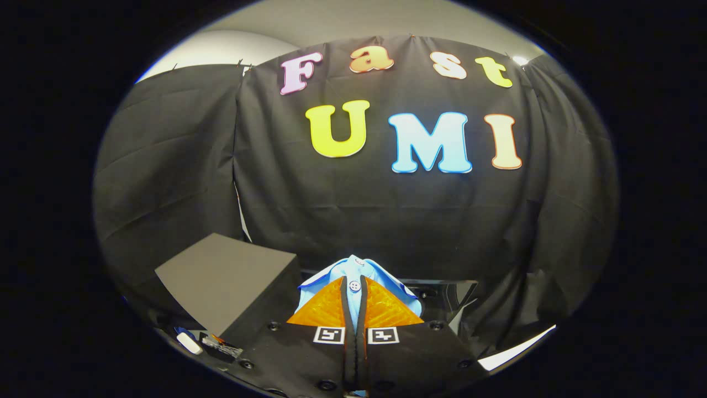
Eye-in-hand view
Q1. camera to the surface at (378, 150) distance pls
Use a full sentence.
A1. In this image, the depth of the surface at (378, 150) is roughly 77.7 cm.

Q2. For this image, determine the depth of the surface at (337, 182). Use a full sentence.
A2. As far as I can tell, the surface at (337, 182) is 86.6 cm from the camera.

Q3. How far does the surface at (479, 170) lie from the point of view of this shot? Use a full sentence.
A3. The surface at (479, 170) lies at roughly 64.7 cm from the camera.

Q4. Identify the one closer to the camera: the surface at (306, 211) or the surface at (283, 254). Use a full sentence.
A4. Comparing the surface at (306, 211) with the surface at (283, 254), the nearer to the camera is the surface at (283, 254).

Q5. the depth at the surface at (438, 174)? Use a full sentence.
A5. The distance from the camera to the surface at (438, 174) is 71.4 cm.

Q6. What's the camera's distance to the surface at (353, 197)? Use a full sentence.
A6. Measured from the camera, the surface at (353, 197) is 86.8 cm away.

